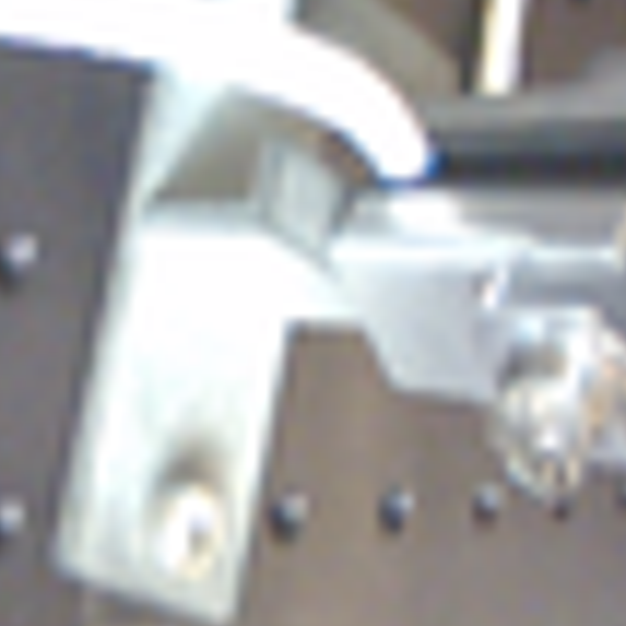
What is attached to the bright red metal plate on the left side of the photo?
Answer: The plate is pale silvery-white rather than red, and it has a bolt or similar fastener near its lower end.
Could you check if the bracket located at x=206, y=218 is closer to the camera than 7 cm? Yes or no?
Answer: No
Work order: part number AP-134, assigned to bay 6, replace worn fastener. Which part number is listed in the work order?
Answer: AP-134
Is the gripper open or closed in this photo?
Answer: Can't tell; no gripper is clearly visible.
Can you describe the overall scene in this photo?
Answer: This is a blurry close-up of pale metal hardware, including a plate with a bolt or similar fastener near its lower end and a curved white piece above it. Behind it are dark grey and brownish surfaces dotted with small round studs. A shiny, rounded metallic part sits at the right.
